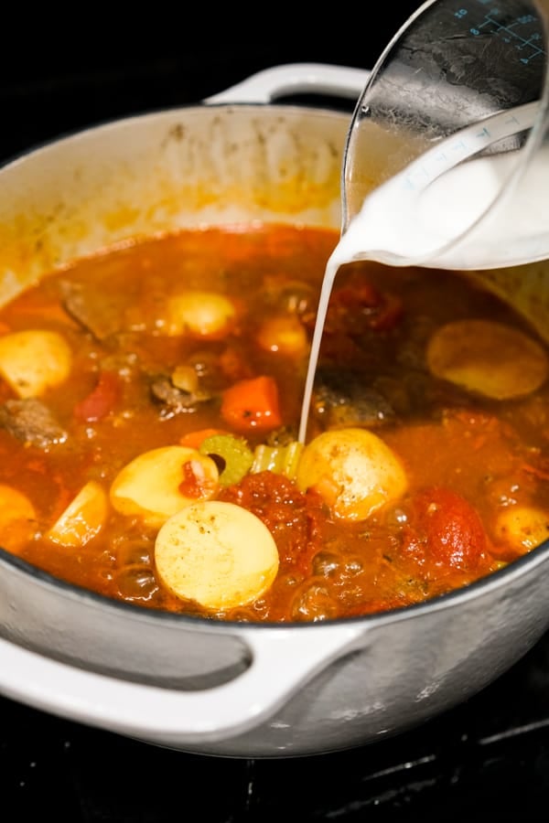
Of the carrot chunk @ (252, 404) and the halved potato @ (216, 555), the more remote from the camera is the carrot chunk.
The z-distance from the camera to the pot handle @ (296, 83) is 25.4 inches.
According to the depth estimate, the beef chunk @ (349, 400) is 23.5 inches from the camera.
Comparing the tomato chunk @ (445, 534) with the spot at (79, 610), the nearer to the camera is the spot at (79, 610).
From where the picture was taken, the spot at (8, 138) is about 29.9 inches away.
